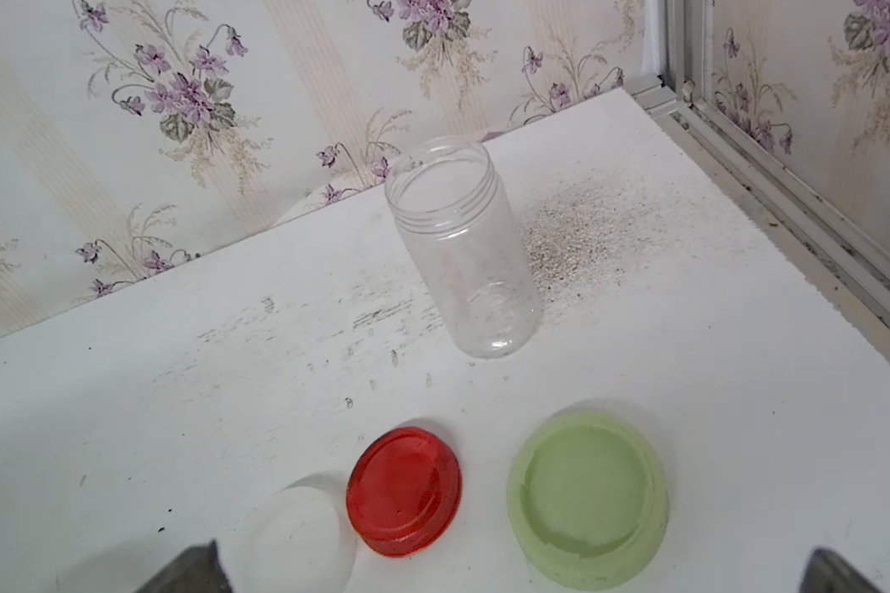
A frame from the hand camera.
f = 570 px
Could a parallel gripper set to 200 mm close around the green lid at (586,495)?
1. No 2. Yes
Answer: 2. Yes
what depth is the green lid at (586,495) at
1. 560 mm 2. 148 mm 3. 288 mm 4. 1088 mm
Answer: 3. 288 mm
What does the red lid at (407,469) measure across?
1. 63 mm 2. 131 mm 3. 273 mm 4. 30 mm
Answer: 1. 63 mm
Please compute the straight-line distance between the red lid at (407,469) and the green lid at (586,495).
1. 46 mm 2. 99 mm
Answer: 2. 99 mm
